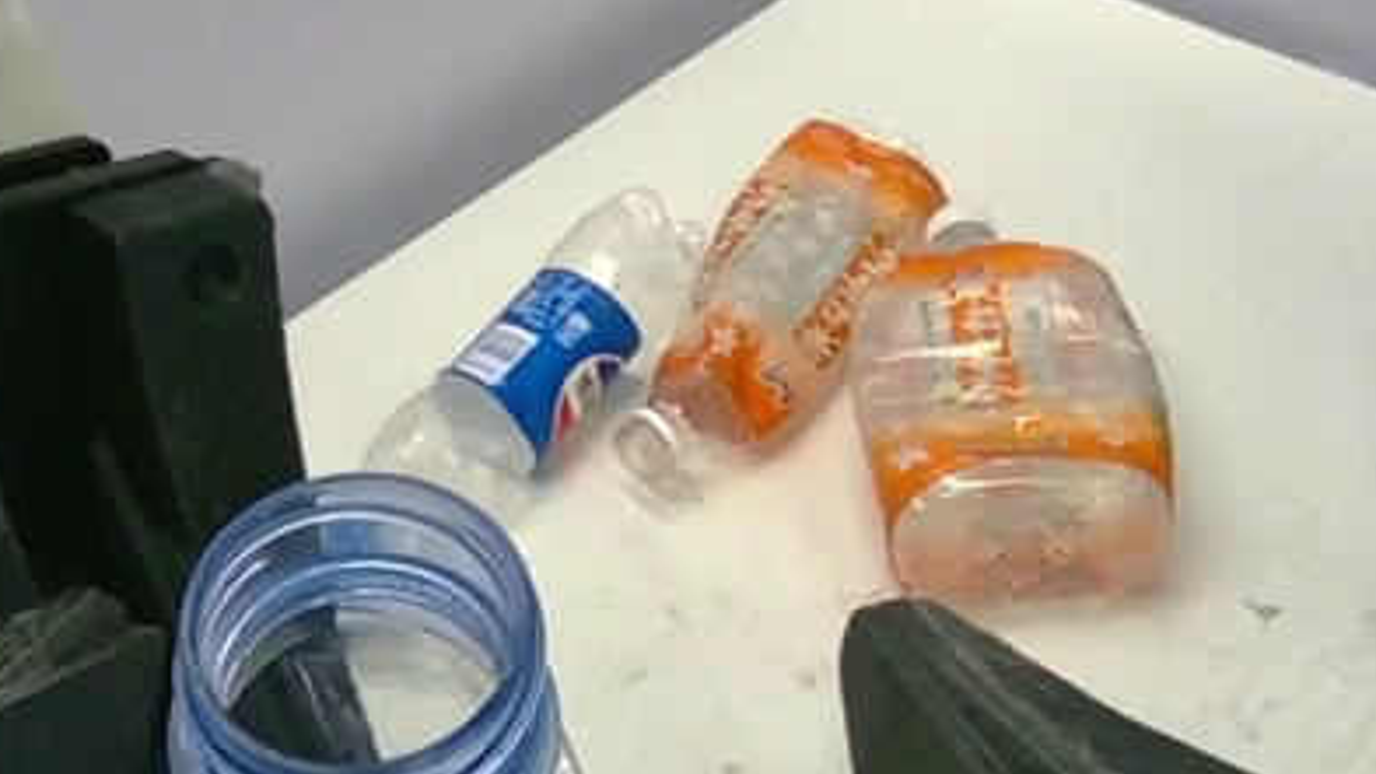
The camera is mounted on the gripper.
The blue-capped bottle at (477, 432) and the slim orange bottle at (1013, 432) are 23.3 cm apart.
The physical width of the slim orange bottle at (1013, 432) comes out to 10.4 cm.
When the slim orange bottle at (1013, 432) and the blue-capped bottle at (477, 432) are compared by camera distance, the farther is the blue-capped bottle.
